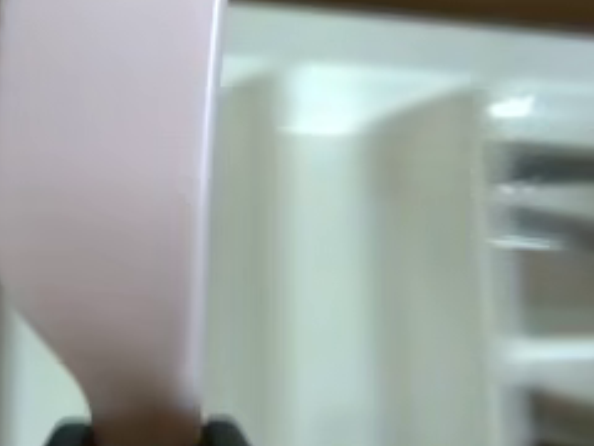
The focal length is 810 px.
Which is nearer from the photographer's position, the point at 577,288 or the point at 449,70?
the point at 449,70

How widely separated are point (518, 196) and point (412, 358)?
88mm

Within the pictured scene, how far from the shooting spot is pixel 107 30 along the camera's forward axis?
0.071m

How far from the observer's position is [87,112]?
7.4 cm

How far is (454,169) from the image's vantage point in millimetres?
315

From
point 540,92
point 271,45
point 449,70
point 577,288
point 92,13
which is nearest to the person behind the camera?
point 92,13

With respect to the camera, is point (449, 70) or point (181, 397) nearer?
point (181, 397)

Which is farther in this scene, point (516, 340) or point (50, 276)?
point (516, 340)

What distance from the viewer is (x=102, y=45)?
7.2cm

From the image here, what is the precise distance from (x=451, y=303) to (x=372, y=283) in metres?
0.036

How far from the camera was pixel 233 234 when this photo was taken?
30.0cm

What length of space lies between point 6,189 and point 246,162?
21.7cm

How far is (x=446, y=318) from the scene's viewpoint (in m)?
0.316

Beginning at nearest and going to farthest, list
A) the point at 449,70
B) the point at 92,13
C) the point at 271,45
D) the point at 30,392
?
the point at 92,13
the point at 30,392
the point at 271,45
the point at 449,70

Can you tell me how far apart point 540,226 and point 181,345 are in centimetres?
30.1

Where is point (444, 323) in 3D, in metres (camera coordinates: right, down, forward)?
(0.053, 0.037, 0.317)

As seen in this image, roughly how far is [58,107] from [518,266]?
1.016 ft

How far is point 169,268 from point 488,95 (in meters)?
0.252

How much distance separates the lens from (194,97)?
75 millimetres

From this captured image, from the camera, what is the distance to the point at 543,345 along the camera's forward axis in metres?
0.311

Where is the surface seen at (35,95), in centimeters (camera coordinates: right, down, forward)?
(-2.5, -1.2, 7.3)

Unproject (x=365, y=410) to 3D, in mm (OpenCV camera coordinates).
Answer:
(25, 73, 329)

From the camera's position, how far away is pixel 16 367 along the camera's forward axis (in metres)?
0.240
